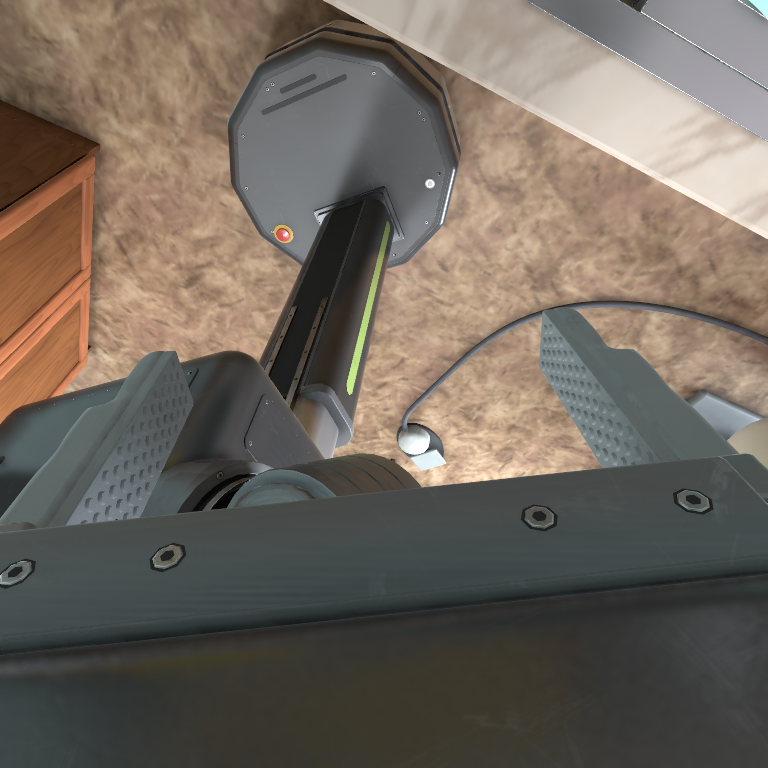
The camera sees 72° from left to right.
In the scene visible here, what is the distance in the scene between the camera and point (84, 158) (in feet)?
4.489

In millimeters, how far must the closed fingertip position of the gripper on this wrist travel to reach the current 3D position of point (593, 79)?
463

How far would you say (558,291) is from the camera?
158.7cm

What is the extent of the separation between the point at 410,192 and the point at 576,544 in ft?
3.907

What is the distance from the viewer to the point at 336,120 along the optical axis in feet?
3.562

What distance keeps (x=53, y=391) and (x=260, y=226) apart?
1.015 m

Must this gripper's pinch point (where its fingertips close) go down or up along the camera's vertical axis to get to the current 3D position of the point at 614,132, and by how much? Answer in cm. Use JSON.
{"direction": "up", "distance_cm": 23.6}

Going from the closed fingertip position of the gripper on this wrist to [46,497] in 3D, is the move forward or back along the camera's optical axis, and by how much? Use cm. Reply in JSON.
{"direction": "back", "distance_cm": 6.0}

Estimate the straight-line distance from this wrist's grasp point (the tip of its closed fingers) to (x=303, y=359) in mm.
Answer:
605

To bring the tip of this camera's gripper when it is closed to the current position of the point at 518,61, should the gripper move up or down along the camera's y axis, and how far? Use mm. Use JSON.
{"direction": "up", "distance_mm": 286}

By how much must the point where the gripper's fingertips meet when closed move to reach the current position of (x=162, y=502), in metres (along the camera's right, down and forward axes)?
(-0.121, 0.077, 0.139)

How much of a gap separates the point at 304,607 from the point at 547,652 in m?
0.028

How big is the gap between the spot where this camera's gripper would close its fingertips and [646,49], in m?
0.474

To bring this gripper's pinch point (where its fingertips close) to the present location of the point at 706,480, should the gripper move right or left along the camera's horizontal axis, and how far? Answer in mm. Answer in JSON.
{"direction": "right", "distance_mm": 52}

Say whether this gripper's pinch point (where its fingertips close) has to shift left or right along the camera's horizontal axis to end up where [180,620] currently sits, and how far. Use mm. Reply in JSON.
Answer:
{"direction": "left", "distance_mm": 17}

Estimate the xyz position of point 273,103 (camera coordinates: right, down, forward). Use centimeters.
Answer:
(-22.7, -57.7, 107.7)

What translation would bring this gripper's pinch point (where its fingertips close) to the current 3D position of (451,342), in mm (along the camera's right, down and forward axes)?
(234, -131, 1598)

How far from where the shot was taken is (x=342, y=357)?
2.534 ft

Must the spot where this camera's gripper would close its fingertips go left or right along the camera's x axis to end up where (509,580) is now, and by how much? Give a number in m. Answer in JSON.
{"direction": "right", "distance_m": 0.022}

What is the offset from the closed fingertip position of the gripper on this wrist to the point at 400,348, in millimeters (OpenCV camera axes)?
(64, -114, 1639)
